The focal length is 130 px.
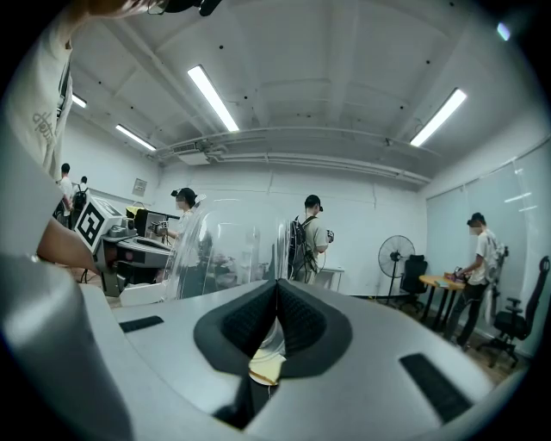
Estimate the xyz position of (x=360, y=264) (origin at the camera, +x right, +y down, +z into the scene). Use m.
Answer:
(1.744, 0.946, 2.359)

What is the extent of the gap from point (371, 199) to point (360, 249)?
113.0cm

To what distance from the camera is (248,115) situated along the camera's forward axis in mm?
2410

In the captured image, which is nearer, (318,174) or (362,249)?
(362,249)

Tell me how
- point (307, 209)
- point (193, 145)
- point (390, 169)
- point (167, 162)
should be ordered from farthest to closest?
1. point (167, 162)
2. point (193, 145)
3. point (390, 169)
4. point (307, 209)

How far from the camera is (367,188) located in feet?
8.360

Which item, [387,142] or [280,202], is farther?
[280,202]

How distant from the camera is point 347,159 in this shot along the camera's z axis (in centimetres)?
213.3

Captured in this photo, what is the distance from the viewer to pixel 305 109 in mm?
2197

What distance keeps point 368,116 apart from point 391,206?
2000 mm

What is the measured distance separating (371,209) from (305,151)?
1979mm

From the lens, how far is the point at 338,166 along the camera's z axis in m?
2.346

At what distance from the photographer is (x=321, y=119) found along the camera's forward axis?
2353mm

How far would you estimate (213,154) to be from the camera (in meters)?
2.787

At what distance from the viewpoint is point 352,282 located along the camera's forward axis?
2.346 metres

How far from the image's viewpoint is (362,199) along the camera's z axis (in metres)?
2.535

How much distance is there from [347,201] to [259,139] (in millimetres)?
2379

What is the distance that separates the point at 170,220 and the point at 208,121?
232.8 cm

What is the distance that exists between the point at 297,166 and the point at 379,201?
6.697 feet

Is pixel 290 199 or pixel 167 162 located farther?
pixel 167 162

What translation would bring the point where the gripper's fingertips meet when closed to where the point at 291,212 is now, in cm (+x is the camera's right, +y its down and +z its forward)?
(32.9, -21.0, 270.3)

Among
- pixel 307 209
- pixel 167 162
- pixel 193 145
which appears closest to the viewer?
pixel 307 209

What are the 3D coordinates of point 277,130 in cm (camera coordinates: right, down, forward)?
(2.3, -203.9, 263.5)

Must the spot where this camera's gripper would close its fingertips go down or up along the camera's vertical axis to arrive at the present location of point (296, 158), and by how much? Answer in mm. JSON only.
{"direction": "up", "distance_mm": 1276}

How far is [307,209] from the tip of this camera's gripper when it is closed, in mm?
1450

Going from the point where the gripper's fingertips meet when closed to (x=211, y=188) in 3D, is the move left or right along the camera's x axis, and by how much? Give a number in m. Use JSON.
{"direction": "left", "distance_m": 1.798}

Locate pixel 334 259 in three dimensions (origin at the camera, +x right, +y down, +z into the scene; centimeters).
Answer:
(119.2, 82.8, 248.8)
